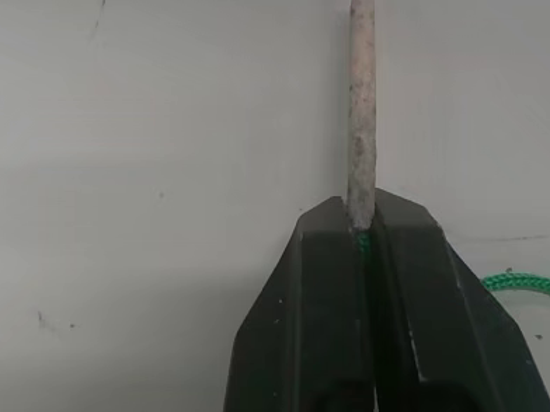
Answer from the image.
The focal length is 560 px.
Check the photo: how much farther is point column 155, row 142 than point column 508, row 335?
~4.4 cm
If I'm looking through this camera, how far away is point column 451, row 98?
~10.5 cm
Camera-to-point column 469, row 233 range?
~9.8 cm
